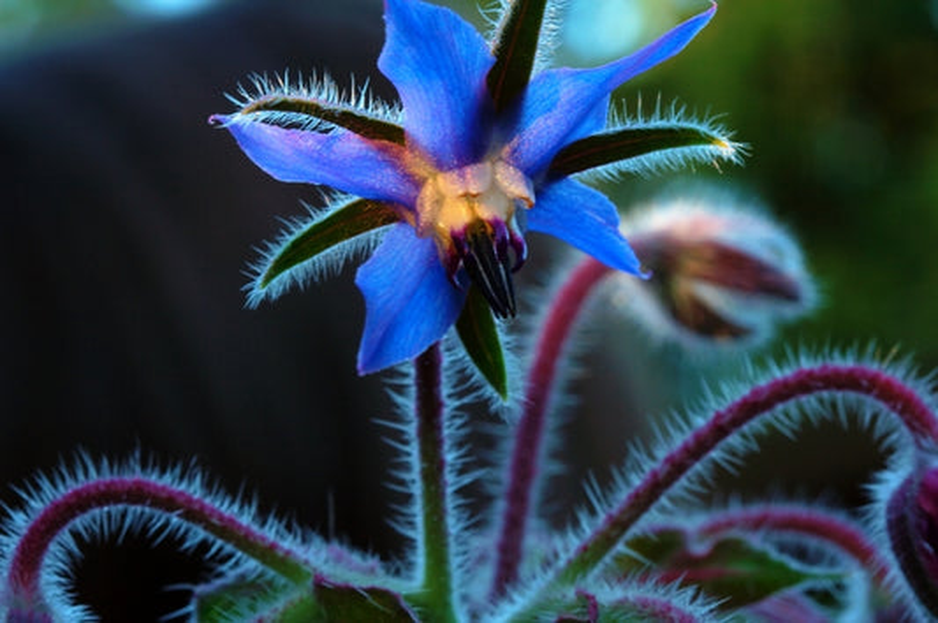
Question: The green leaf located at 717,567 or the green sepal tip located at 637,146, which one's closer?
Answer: the green sepal tip

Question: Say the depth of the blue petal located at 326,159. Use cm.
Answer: 9.4 cm

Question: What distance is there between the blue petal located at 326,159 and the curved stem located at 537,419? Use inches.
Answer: 1.7 in

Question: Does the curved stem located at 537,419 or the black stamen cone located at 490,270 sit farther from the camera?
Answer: the curved stem

